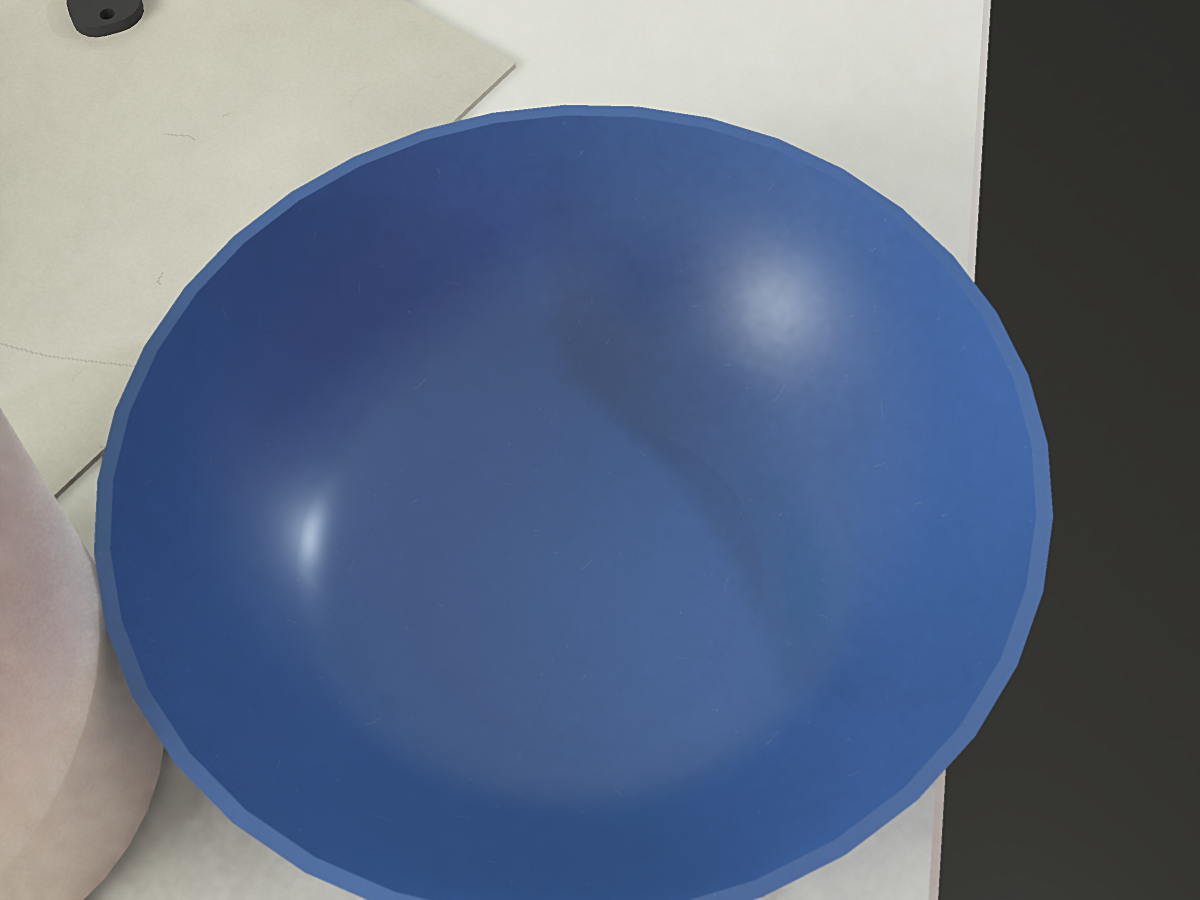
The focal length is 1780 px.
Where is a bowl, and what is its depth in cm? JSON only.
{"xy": [573, 514], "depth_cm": 37.8}
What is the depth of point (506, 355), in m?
0.393
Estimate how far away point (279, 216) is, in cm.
36.6
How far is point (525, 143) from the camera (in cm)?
38.0
